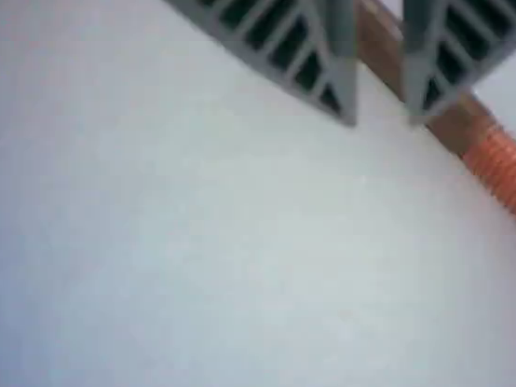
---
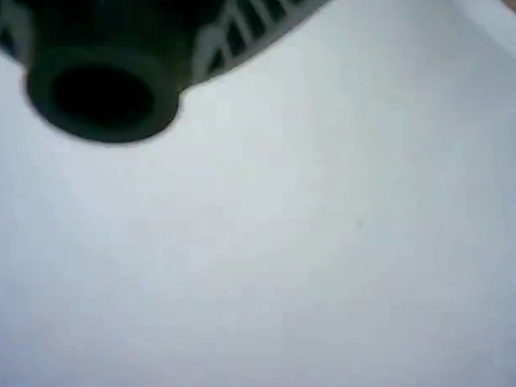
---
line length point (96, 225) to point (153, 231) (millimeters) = 34
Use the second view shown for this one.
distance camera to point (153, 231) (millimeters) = 231
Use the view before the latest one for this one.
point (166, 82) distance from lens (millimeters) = 166
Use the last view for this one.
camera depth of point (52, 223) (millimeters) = 228
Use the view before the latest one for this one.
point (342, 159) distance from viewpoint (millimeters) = 173
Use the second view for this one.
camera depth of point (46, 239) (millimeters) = 232
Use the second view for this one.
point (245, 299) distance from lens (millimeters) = 250
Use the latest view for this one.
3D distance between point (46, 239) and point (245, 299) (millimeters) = 129
